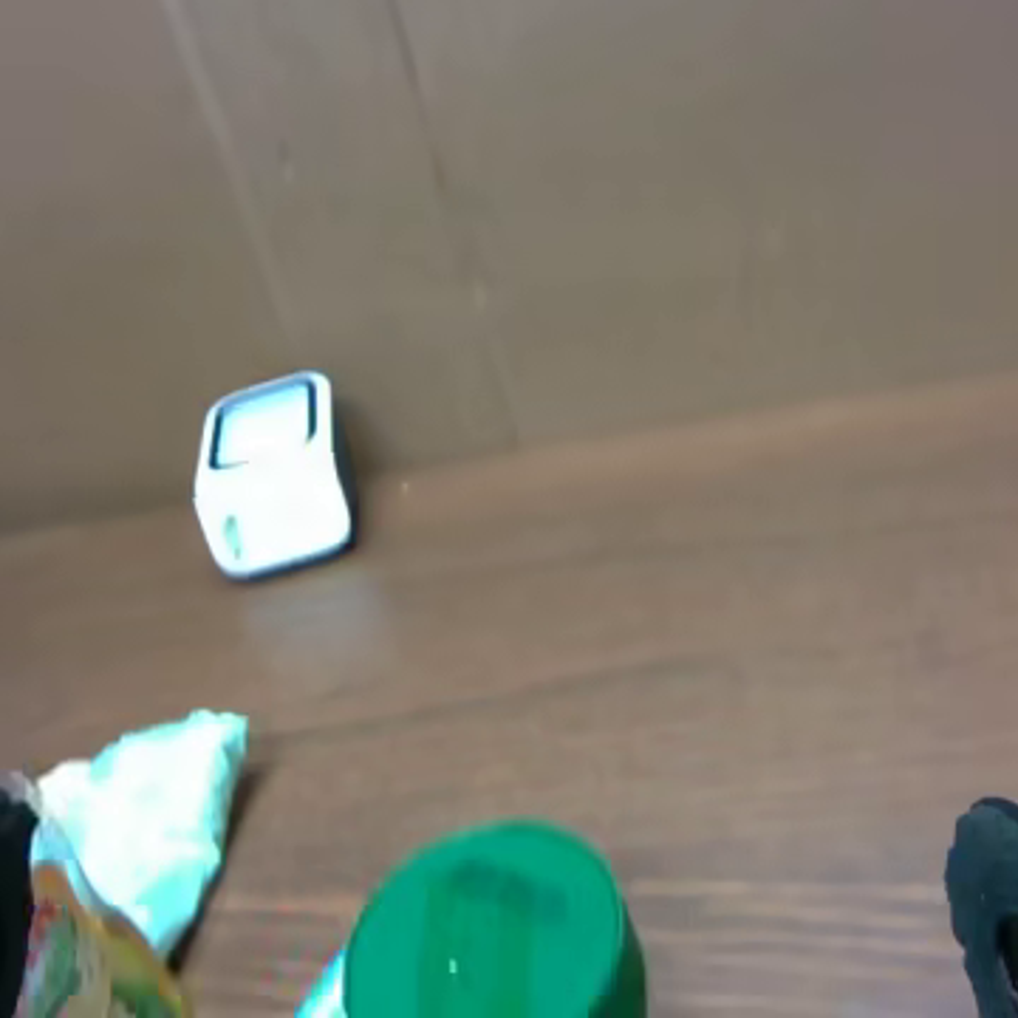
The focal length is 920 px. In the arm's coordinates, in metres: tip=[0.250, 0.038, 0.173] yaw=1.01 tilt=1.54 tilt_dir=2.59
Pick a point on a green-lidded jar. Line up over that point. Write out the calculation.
Green-lidded jar: at (493, 937)
Going straight down, the gripper lands: below the picture
Gap right in the picture: about -0.031 m
Gap up in the picture: about 0.069 m
Picture right, in the arm's axes = (cos(yaw), sin(yaw)) = (cos(1.01), sin(1.01)) = (0.532, 0.847)
Picture up, in the arm's axes = (-sin(yaw), cos(yaw)) = (-0.847, 0.532)
Move = gap right * picture right + gap up * picture up = -0.031 * (0.532, 0.847) + 0.069 * (-0.847, 0.532) = (-0.075, 0.010) m
New position = tip + move = (0.250, 0.038) + (-0.075, 0.010) = (0.175, 0.048) m
Distance to move = sqrt((-0.075)^2 + 0.010^2) = 0.076 m
Lined up already (within 0.02 m)? 0.076 >= 0.02, so no
